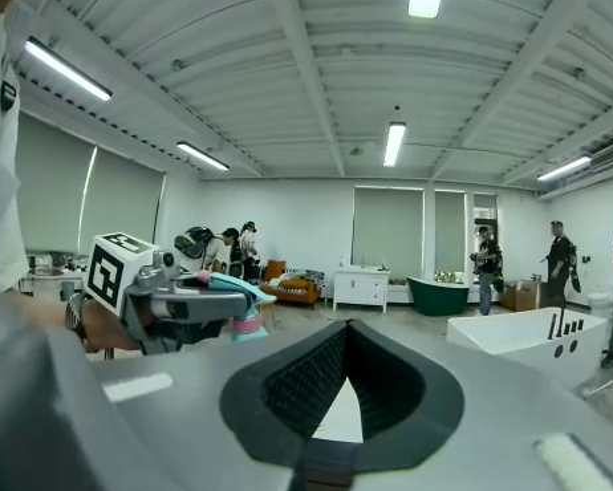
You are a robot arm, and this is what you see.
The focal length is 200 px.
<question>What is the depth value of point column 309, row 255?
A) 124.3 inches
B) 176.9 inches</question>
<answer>B)</answer>
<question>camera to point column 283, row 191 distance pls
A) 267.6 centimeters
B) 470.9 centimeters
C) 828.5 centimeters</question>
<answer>B)</answer>
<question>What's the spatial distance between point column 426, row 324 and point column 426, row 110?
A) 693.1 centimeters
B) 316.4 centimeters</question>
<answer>B)</answer>
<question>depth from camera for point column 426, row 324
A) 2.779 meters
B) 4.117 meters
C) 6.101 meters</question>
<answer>A)</answer>
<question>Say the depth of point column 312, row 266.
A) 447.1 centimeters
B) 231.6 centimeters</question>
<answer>A)</answer>
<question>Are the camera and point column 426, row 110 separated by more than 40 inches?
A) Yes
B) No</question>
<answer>A)</answer>
